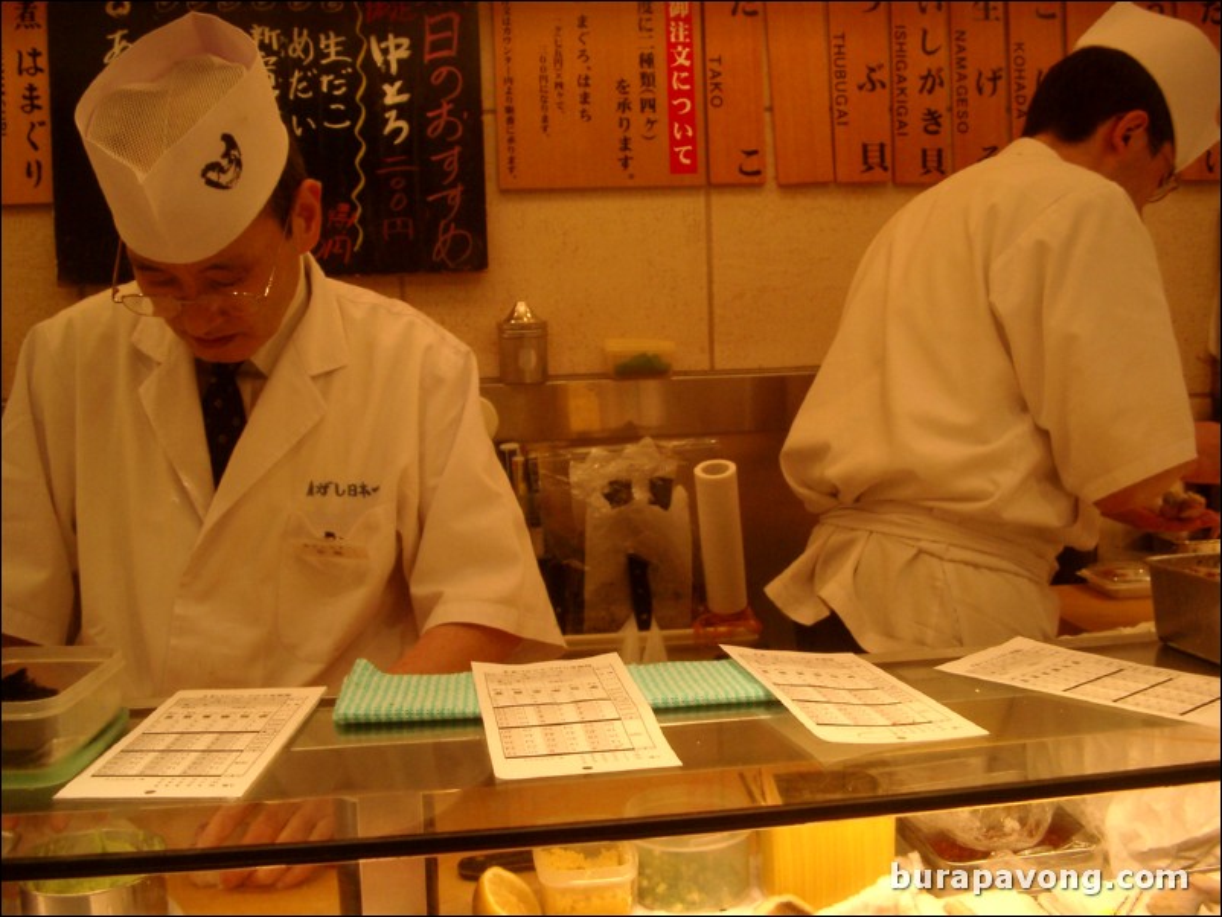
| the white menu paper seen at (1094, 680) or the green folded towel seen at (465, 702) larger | The green folded towel |
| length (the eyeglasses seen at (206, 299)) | 16 cm |
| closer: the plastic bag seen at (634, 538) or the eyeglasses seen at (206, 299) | The eyeglasses |
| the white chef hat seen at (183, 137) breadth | 19 cm |
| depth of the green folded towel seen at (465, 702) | 122 cm |
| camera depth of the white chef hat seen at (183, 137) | 142 cm |
